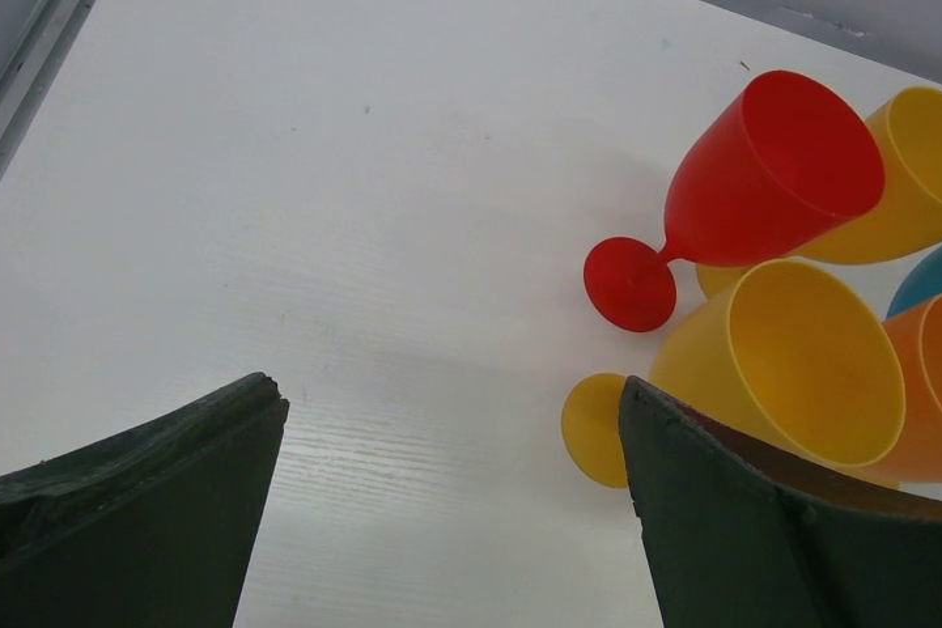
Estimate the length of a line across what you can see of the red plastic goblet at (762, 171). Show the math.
Physical size ≈ 18.2 cm
Edges: (583, 270), (860, 118)
Size in the image = √((860 - 583)² + (270 - 118)²) = 316 px
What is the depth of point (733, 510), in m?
0.08
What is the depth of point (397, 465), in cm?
33.1
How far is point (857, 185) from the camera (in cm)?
27.8
